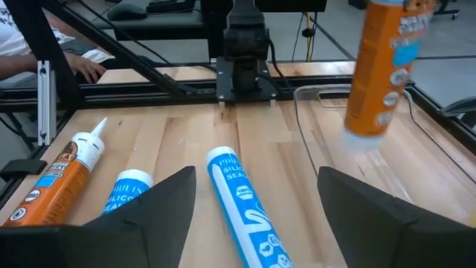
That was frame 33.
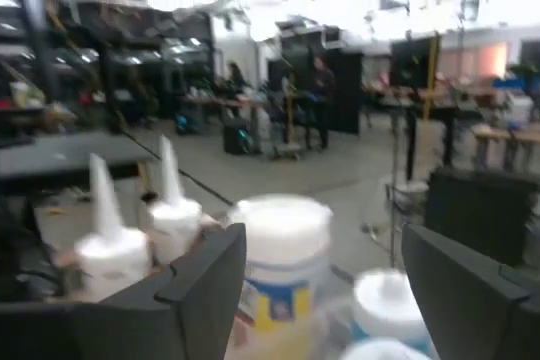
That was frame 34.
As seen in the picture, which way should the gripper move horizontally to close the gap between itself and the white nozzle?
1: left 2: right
1
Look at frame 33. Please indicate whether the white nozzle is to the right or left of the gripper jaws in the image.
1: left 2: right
1
